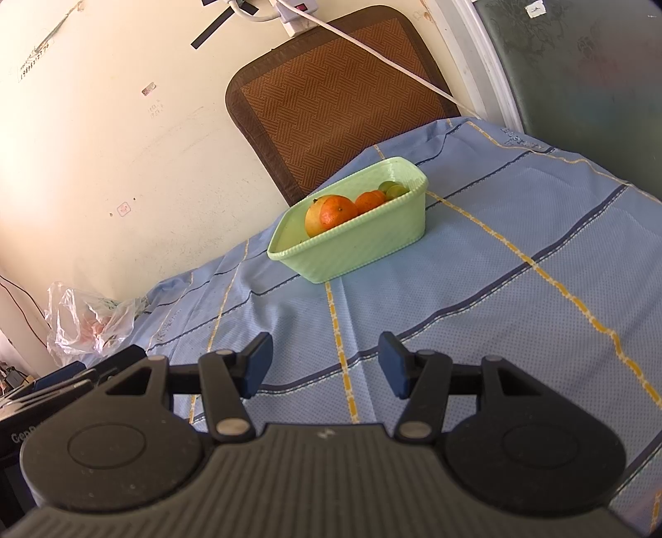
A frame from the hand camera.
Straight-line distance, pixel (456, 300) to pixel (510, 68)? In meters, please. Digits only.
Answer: 0.446
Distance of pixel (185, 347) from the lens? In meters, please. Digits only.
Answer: 0.350
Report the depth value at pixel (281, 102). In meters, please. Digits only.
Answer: 0.485
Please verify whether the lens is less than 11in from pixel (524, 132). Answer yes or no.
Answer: no
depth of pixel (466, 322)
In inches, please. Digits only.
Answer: 7.2
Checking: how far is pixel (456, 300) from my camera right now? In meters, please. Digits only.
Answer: 0.203
